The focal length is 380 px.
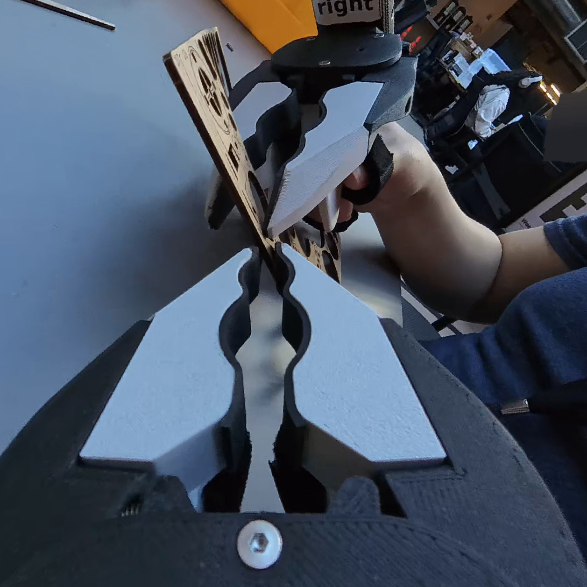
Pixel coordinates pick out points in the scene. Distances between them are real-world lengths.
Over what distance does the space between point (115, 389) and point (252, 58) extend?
0.46 m

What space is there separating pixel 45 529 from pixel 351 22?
26.3 centimetres

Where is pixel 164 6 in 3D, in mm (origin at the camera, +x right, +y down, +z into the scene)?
(-122, -272, 338)

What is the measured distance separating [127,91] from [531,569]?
0.29 meters

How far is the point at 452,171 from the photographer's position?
3.44m

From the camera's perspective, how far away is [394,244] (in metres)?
0.36

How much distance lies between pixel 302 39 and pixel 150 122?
0.11 m

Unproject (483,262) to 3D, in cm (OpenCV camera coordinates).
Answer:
(18.5, -3.2, 38.1)

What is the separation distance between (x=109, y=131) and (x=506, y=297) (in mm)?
381

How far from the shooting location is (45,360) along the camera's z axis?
129mm

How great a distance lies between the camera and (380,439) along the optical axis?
69 millimetres

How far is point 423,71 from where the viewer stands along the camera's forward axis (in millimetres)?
4926

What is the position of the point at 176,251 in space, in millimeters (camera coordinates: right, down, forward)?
(-63, -23, 195)

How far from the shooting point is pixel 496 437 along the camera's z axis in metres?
0.07

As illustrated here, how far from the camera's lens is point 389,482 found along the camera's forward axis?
0.06 meters

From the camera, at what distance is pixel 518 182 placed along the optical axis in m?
2.04

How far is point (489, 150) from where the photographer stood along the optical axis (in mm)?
2313

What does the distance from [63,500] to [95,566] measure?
0.01m
